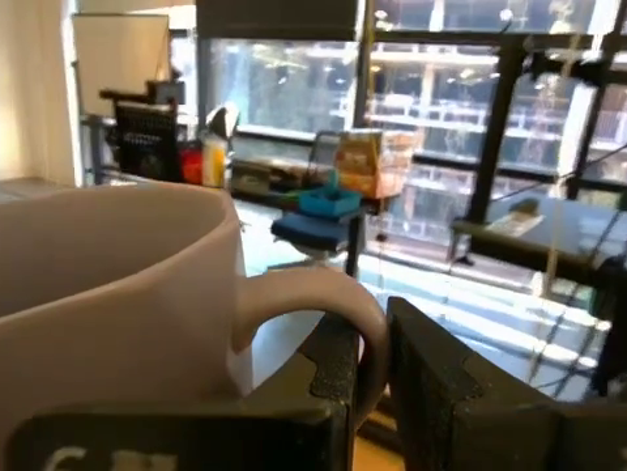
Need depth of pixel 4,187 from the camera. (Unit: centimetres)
roughly 415.5 centimetres
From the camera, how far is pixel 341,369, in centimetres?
roughly 6.7 centimetres
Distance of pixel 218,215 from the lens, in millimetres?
roughly 116 millimetres
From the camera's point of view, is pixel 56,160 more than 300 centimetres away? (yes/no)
yes
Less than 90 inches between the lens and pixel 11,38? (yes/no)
no
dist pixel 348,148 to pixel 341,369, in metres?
roughly 2.078 metres
